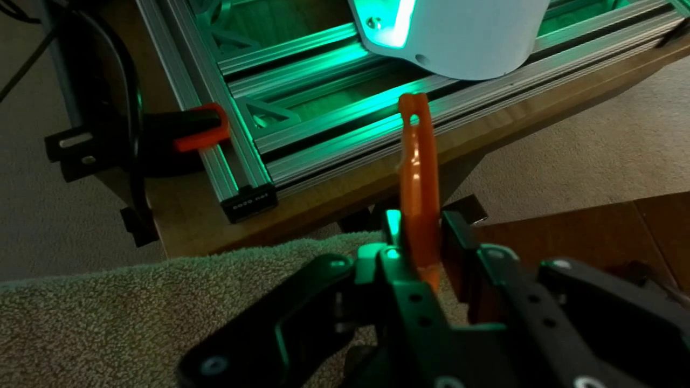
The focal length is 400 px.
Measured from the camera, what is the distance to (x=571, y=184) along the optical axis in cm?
121.1

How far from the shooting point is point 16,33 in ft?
4.057

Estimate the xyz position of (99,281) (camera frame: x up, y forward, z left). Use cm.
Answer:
(-5.0, 22.9, 14.3)

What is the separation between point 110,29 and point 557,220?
330 mm

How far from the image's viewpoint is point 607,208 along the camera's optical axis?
0.294m

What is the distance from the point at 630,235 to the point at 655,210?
0.110ft

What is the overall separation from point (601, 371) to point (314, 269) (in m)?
0.072

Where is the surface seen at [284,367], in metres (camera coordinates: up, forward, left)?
(-0.037, 0.086, 0.014)

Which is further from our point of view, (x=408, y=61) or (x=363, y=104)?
(x=408, y=61)

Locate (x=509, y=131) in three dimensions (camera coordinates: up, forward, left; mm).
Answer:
(63, 386, -157)

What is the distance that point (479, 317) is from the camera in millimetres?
125

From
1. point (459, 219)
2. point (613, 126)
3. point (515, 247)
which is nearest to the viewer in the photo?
point (459, 219)

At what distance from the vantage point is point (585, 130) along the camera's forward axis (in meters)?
1.297

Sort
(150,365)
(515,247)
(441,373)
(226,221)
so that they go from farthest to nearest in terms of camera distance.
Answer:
(226,221) → (515,247) → (150,365) → (441,373)

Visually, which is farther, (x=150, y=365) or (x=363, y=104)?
(x=363, y=104)

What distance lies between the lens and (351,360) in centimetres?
20.5

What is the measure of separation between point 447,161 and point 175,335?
0.262 m

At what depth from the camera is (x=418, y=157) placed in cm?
16.3

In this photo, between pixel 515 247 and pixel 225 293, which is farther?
pixel 515 247

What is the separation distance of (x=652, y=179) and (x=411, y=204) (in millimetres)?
1442

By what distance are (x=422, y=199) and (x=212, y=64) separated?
0.224 m

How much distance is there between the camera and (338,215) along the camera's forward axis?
1.182ft

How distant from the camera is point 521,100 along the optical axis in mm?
368
